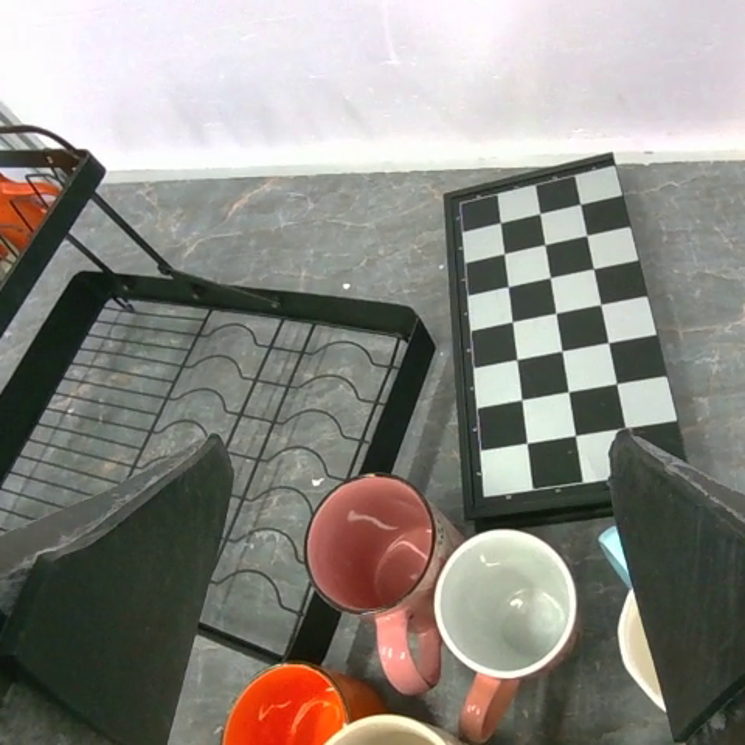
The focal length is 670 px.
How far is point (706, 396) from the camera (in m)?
0.508
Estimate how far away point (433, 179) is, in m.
0.704
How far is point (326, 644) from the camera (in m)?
0.479
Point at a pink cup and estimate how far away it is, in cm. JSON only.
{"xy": [381, 542], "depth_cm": 47.1}
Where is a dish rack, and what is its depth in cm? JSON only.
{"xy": [174, 357], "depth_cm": 66.6}
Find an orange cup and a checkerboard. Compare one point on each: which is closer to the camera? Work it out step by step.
Orange cup: at (303, 699), depth ≈ 44.0 cm
Checkerboard: at (562, 371), depth ≈ 51.3 cm
Comparison: 44.0 < 51.3
Closer to the camera: orange cup
